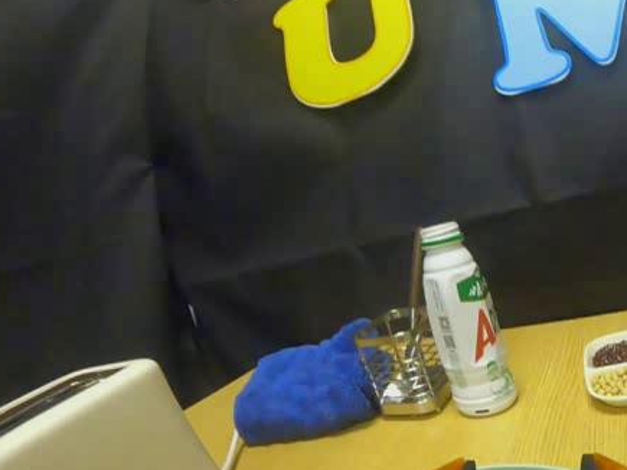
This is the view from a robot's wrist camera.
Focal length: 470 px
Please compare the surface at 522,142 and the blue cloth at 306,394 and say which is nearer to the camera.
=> the blue cloth at 306,394
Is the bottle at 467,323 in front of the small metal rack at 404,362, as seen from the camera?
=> yes
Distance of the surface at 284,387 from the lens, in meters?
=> 0.490 m
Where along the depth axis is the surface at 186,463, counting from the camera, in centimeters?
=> 27.1 cm
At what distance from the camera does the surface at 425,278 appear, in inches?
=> 16.2 in
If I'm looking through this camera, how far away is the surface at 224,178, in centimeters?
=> 97.2 cm
